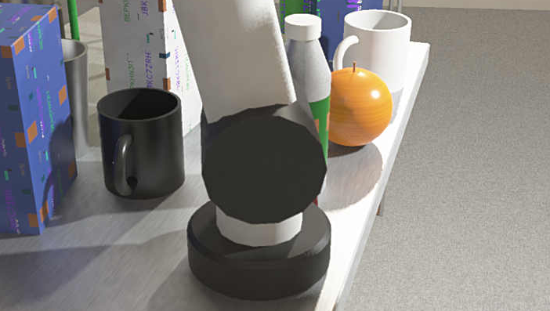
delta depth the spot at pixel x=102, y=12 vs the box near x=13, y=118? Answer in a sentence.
Along the depth axis, the spot at pixel x=102, y=12 lies beyond the box near x=13, y=118 by 0.150m.
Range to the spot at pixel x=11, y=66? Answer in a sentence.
In camera coordinates, the spot at pixel x=11, y=66 has a depth of 0.584m.
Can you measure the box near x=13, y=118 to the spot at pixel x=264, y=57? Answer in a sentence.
The distance from the box near x=13, y=118 to the spot at pixel x=264, y=57 is 0.212m.
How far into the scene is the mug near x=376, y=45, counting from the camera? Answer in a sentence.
The mug near x=376, y=45 lies at roughly 0.893m from the camera.
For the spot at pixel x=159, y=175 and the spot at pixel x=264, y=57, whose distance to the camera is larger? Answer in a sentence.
Of the pair the spot at pixel x=159, y=175 and the spot at pixel x=264, y=57, the one farther out is the spot at pixel x=159, y=175.
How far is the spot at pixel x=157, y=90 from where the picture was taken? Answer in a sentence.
The spot at pixel x=157, y=90 sits 0.730m from the camera.
